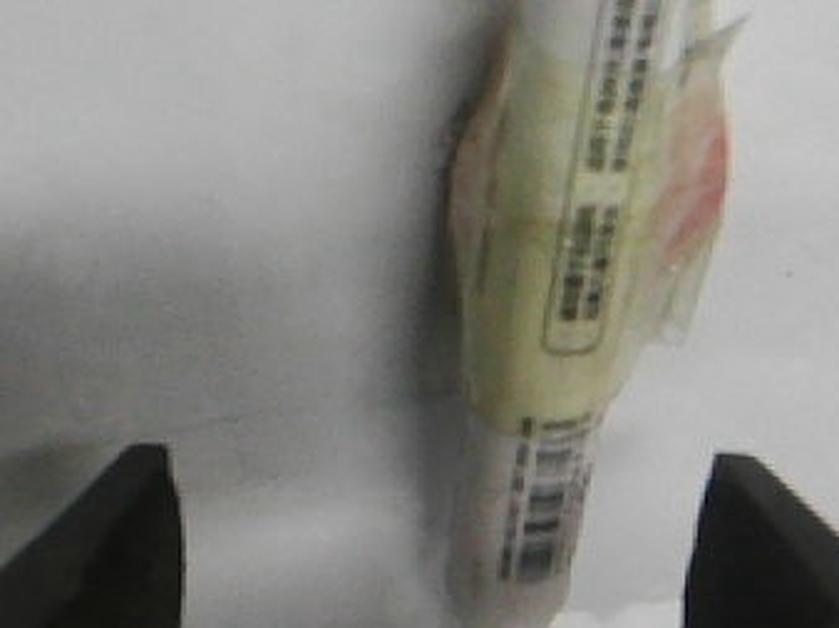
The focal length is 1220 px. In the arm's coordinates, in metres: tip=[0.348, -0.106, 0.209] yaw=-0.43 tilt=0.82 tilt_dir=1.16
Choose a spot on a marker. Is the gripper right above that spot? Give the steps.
Marker: pixel (594, 150)
Where the gripper would land: (428, 607)
Error right in the picture ~ 0.014 m
Error up in the picture ~ 0.030 m
Picture right, in the arm's axes = (cos(yaw), sin(yaw)) = (cos(-0.43), sin(-0.43)) = (0.909, -0.417)
Picture up, in the arm's axes = (-sin(yaw), cos(yaw)) = (0.417, 0.909)
Move = error right * picture right + error up * picture up = 0.014 * (0.909, -0.417) + 0.030 * (0.417, 0.909) = (0.025, 0.021) m
Goal = tip + move = (0.348, -0.106) + (0.025, 0.021) = (0.373, -0.085) m
Distance to move = sqrt(0.025**2 + 0.021**2) = 0.033 m
Lined up (within 0.02 m)? 0.033 >= 0.02, so no
